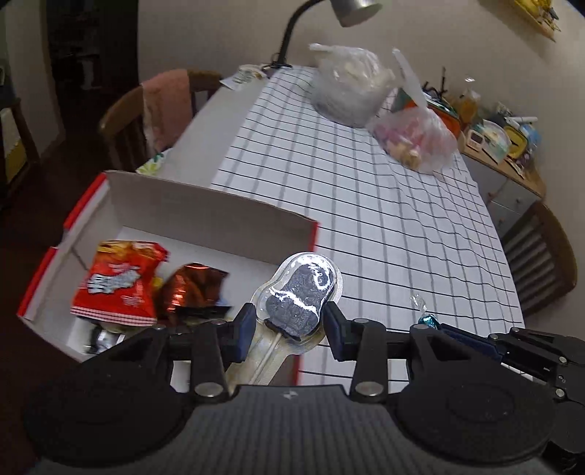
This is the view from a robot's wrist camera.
Prompt: Is the checked tablecloth at column 366, row 205 more remote from the camera than the spot at pixel column 161, row 265? Reply YES or NO.
Response: YES

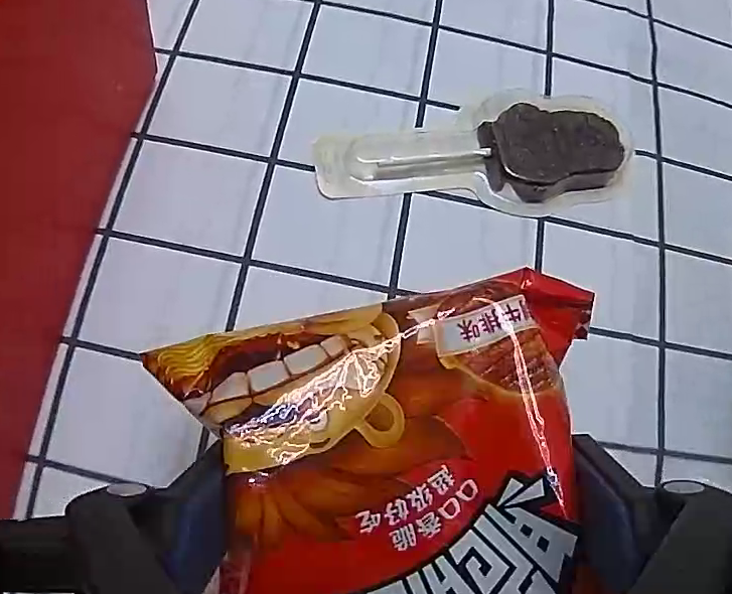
Prompt: Is the red snack bag at column 404, row 467 more remote from the camera than the red box at column 11, row 165? Reply YES or NO.
Response: NO

